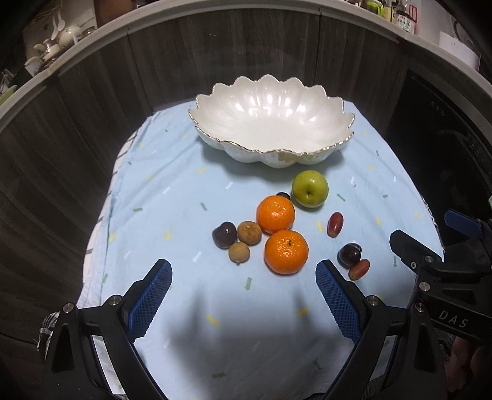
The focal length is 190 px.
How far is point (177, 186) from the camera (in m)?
0.273
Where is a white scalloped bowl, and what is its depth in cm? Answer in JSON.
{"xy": [307, 153], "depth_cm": 22.2}
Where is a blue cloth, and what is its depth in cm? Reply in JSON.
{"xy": [172, 215], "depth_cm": 24.5}
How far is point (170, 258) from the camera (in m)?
0.211
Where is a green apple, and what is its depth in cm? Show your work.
Location: (310, 188)
Endpoints: (293, 178), (326, 199)
Apparent size = sqrt((326 - 293)^2 + (199 - 178)^2) = 39 px
Physical size ≈ 4.8 cm
Depth = focal length * physical size / apparent size = 190 * 4.8 / 39 = 23.4 cm
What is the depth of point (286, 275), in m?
0.195
